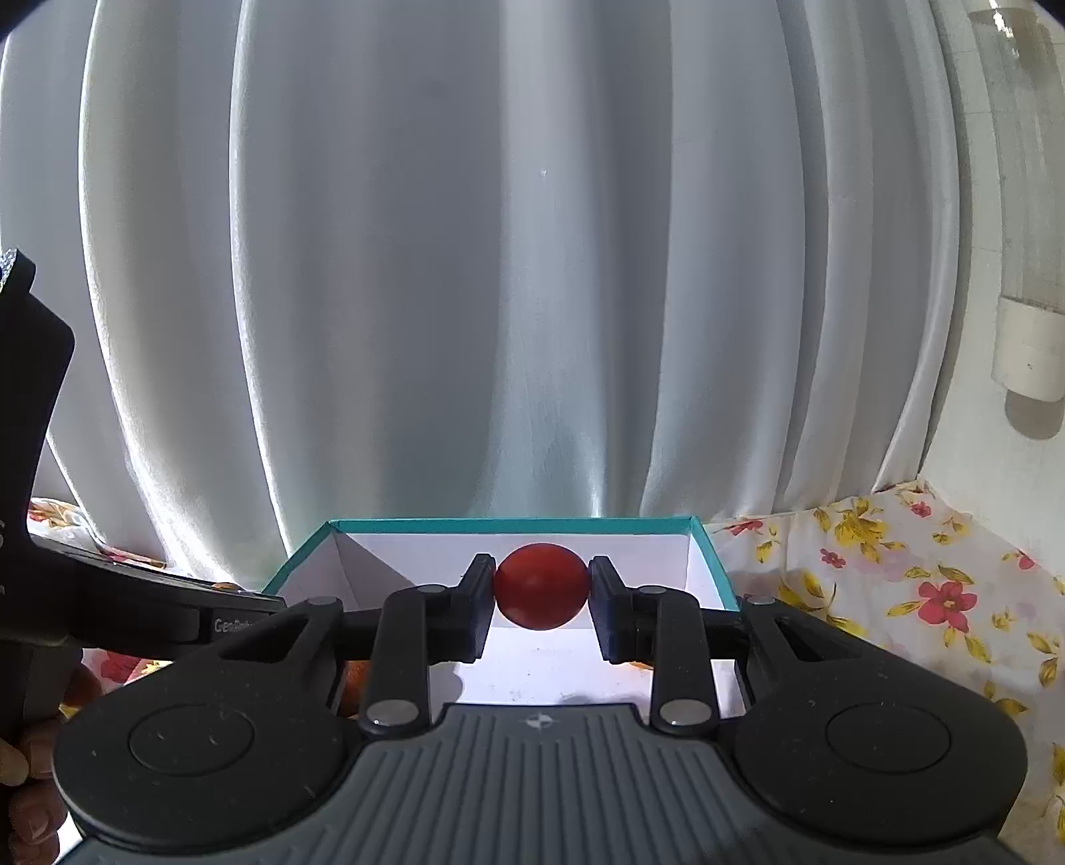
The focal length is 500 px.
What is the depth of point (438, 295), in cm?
37.1
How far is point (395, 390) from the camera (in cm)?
39.5
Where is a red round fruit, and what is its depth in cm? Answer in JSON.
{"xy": [541, 586], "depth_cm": 12.4}
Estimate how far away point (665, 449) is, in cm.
44.8
